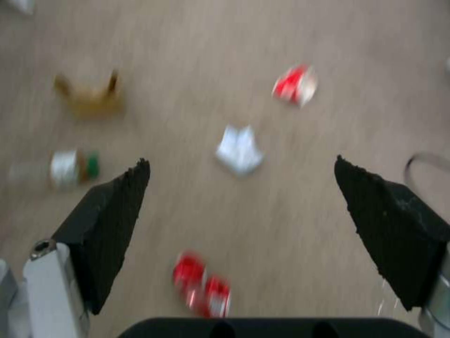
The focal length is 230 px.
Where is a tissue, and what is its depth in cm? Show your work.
Location: (239, 150)
Edges: (227, 125), (246, 173)
Size in the image = √((246 - 227)² + (173 - 125)²) = 52 px
Physical size ≈ 13.8 cm
Depth = focal length × physical size / size in the image = 230 × 13.8 / 52 = 61.0 cm
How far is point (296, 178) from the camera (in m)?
0.632
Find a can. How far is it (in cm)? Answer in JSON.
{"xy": [201, 284], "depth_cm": 42.4}
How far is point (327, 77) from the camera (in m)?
0.861
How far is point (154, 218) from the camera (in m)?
0.523
